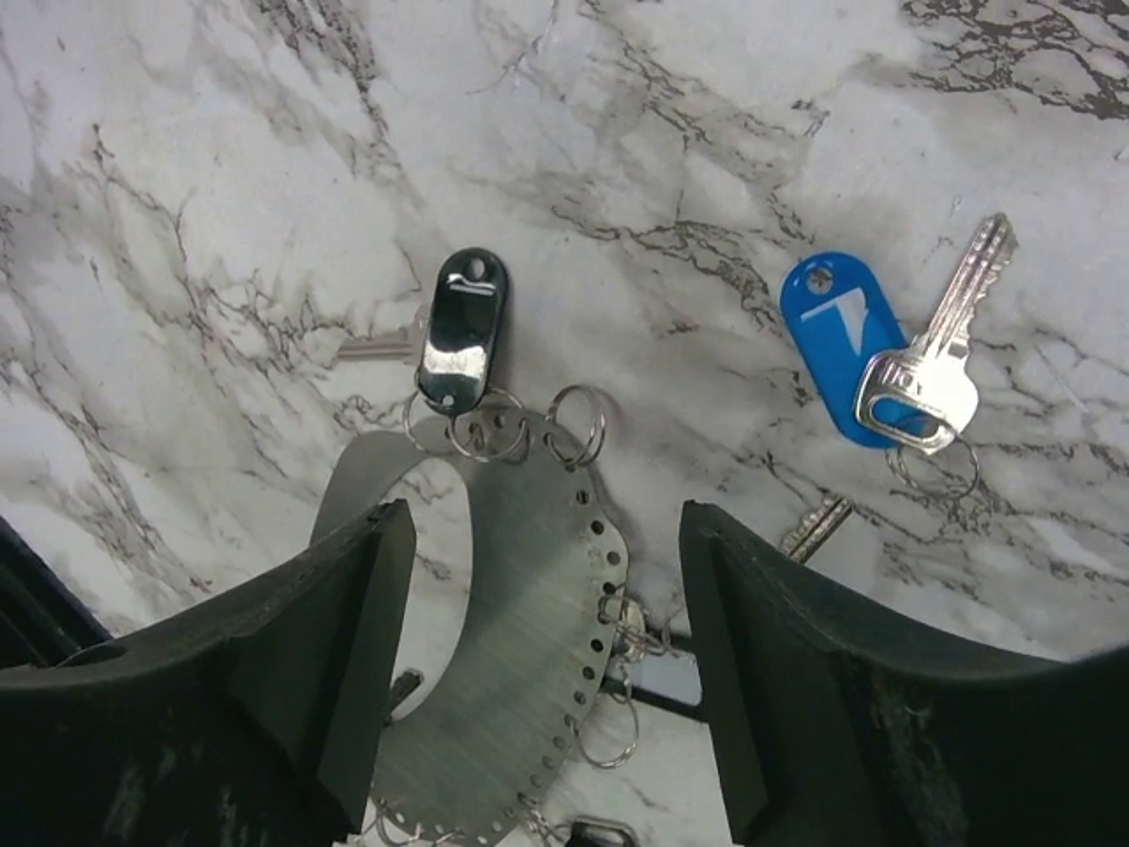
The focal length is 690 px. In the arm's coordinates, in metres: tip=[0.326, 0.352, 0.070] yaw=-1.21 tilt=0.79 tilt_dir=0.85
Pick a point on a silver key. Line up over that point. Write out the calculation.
Silver key: pixel (946, 367)
Spot straight below the gripper: (630, 464)
Gap right in the picture: about 0.077 m
Gap up in the picture: about 0.029 m
Picture right, in the arm's axes = (cos(yaw), sin(yaw)) = (cos(-1.21), sin(-1.21)) = (0.353, -0.936)
Picture up, in the arm's axes = (-sin(yaw), cos(yaw)) = (0.936, 0.353)
Move = gap right * picture right + gap up * picture up = 0.077 * (0.353, -0.936) + 0.029 * (0.936, 0.353) = (0.054, -0.062) m
Goal = tip + move = (0.326, 0.352) + (0.054, -0.062) = (0.380, 0.290) m
Distance to move = sqrt(0.054^2 + (-0.062)^2) = 0.082 m
Lined up before moving (within 0.02 m)? 0.082 >= 0.02, so no
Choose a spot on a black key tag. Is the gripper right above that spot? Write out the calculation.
Black key tag: pixel (463, 327)
Spot straight below the gripper: (630, 464)
Gap right in the picture: about -0.048 m
Gap up in the picture: about 0.038 m
Picture right, in the arm's axes = (cos(yaw), sin(yaw)) = (cos(-1.21), sin(-1.21)) = (0.353, -0.936)
Picture up, in the arm's axes = (-sin(yaw), cos(yaw)) = (0.936, 0.353)
Move = gap right * picture right + gap up * picture up = -0.048 * (0.353, -0.936) + 0.038 * (0.936, 0.353) = (0.019, 0.058) m
Goal = tip + move = (0.326, 0.352) + (0.019, 0.058) = (0.345, 0.410) m
Distance to move = sqrt(0.019^2 + 0.058^2) = 0.061 m
Lined up (within 0.02 m)? 0.061 >= 0.02, so no
